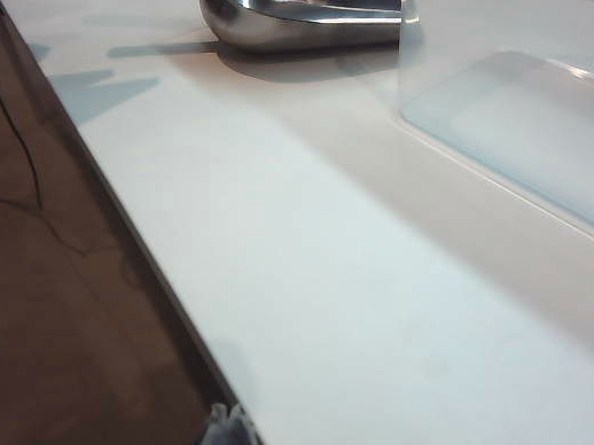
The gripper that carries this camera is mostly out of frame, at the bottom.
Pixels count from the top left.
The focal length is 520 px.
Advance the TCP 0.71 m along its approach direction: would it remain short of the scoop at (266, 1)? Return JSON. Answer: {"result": false}
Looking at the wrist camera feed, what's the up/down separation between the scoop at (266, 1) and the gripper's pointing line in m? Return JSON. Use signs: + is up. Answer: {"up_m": 0.025}
